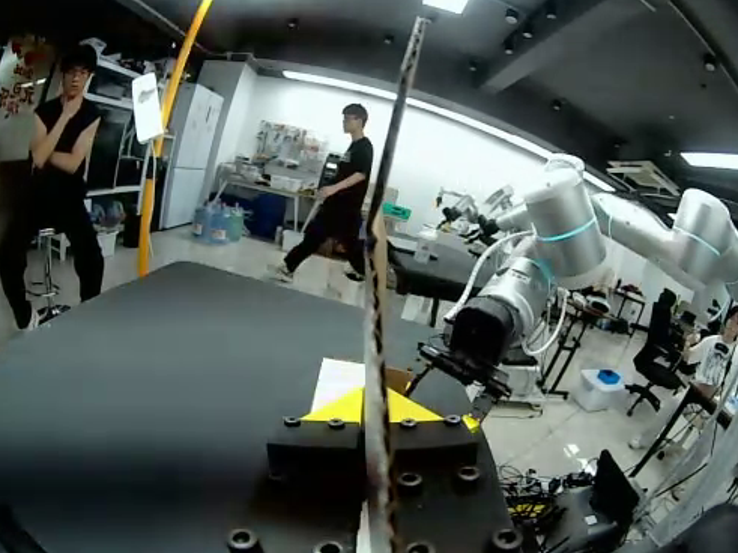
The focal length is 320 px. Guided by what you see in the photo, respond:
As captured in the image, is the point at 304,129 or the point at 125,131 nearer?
the point at 125,131

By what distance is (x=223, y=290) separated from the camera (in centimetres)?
62.9

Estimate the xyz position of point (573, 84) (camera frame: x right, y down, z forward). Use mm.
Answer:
(2708, -2554, 2997)

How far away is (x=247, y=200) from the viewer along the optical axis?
171.99 inches

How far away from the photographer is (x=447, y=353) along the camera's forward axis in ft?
1.224

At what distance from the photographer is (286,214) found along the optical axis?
175.34 inches

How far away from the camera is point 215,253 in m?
3.264

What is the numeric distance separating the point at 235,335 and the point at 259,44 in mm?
5297

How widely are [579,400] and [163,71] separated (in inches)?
206.66

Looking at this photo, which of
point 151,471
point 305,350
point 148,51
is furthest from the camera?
point 148,51

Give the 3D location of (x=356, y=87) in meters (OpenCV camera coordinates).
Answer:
(-0.194, -2.899, 4.268)

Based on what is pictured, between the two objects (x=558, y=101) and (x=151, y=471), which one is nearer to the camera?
(x=151, y=471)

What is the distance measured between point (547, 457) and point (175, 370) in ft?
6.036

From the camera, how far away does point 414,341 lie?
648mm

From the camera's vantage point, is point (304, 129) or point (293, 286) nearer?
point (293, 286)

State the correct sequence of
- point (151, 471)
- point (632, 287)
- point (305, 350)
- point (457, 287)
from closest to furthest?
point (151, 471)
point (305, 350)
point (457, 287)
point (632, 287)

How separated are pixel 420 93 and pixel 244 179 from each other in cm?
288.0

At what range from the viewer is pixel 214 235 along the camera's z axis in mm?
3487

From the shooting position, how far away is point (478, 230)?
1517mm

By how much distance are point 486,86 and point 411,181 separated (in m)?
1.894

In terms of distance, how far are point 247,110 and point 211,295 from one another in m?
5.110

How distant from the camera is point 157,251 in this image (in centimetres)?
278.5

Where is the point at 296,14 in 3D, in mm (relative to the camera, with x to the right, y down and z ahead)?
(-1001, -3570, 3147)
